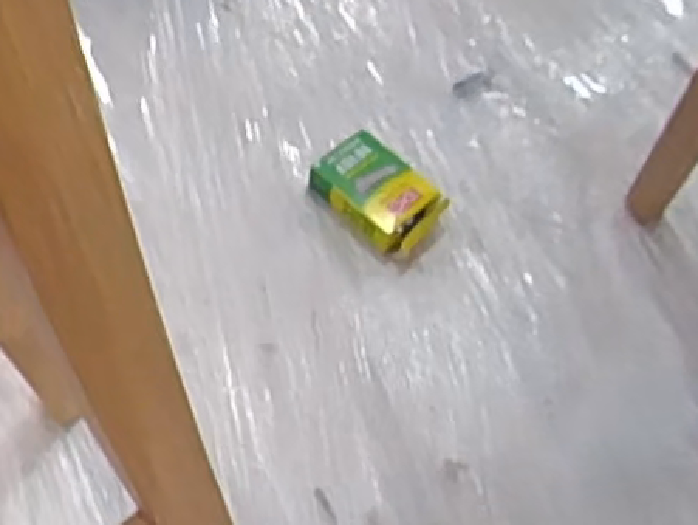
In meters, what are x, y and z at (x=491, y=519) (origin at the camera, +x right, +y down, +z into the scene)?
(0.118, 0.219, 0.858)

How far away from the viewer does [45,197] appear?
0.33 m

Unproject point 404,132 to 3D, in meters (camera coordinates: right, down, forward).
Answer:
(0.054, -0.134, 1.076)

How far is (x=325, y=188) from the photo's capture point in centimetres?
100.5

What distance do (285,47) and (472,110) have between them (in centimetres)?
21.6

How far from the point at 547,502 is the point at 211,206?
0.42 metres

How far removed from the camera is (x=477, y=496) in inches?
34.16

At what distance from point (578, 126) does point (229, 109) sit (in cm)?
35.9

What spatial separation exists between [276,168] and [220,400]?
10.65 inches

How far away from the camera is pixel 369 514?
33.15 inches

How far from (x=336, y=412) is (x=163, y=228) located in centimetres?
25.8

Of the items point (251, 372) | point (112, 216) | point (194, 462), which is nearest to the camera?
point (112, 216)

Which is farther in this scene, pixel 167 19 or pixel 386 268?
pixel 167 19

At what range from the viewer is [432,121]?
1.08 meters

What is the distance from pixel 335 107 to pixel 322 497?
1.443ft

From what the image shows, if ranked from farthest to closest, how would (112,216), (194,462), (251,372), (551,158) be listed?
(551,158), (251,372), (194,462), (112,216)

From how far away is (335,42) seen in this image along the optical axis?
1.14 m

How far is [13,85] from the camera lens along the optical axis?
0.29 meters

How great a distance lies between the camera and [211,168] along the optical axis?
1.03m

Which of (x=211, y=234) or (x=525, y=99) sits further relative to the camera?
(x=525, y=99)

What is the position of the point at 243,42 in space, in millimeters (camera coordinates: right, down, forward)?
(-121, -245, 1127)

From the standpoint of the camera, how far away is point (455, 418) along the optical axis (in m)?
0.90

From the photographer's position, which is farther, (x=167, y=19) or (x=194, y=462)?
(x=167, y=19)
